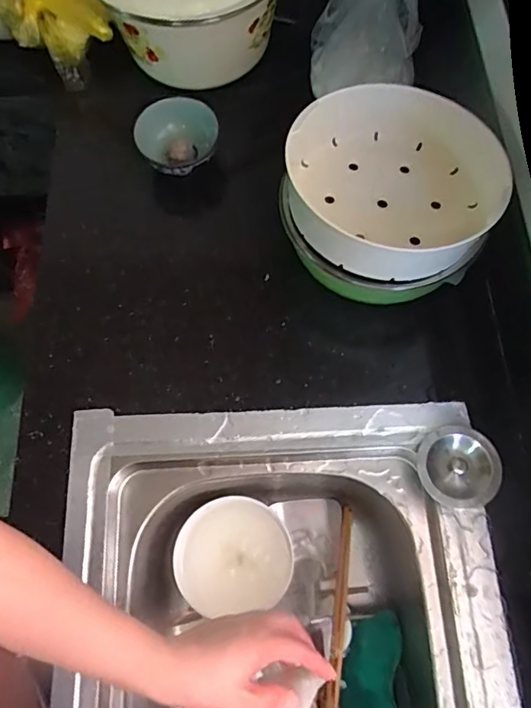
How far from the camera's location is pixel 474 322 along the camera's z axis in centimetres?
59.8

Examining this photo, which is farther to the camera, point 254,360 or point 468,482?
point 254,360

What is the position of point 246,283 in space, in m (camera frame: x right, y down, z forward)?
(-0.024, -0.087, 0.639)

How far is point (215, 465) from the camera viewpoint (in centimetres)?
58.1

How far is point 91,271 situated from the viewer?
0.65m

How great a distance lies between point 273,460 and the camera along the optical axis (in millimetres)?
580

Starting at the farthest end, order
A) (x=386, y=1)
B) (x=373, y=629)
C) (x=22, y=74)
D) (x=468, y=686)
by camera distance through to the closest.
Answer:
1. (x=22, y=74)
2. (x=373, y=629)
3. (x=386, y=1)
4. (x=468, y=686)

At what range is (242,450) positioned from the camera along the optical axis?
22.79 inches

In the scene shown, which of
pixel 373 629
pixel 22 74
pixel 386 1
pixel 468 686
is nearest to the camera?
pixel 468 686

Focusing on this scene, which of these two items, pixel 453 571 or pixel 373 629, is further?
pixel 373 629

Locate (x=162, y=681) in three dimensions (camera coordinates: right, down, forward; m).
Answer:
(-0.073, 0.234, 0.369)

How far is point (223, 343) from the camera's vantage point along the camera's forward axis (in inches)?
24.27

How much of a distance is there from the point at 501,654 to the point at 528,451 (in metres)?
0.21

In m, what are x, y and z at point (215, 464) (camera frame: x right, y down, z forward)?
(-0.056, 0.124, 0.581)

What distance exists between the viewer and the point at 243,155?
876 millimetres

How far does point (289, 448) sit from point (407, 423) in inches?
5.35

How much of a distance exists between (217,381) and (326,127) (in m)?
0.32

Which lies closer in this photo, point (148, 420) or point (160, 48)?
point (148, 420)

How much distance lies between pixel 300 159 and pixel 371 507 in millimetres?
453

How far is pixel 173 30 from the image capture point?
0.62 m

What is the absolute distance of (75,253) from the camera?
660mm

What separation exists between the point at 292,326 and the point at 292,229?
0.382ft

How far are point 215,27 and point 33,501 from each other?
59.1 centimetres
